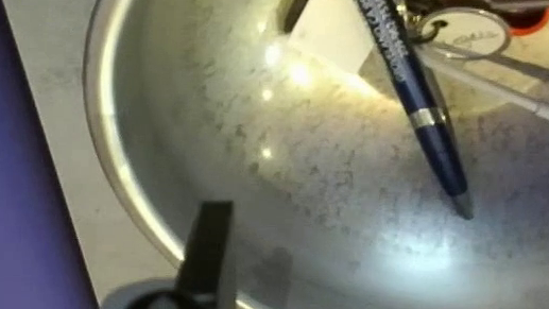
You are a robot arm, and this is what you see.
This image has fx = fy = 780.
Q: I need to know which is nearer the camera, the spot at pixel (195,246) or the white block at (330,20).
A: The spot at pixel (195,246)
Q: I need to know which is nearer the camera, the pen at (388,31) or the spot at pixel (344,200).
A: The pen at (388,31)
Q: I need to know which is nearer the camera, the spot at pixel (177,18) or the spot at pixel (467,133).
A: The spot at pixel (177,18)
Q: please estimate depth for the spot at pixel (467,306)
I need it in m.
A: About 0.291 m
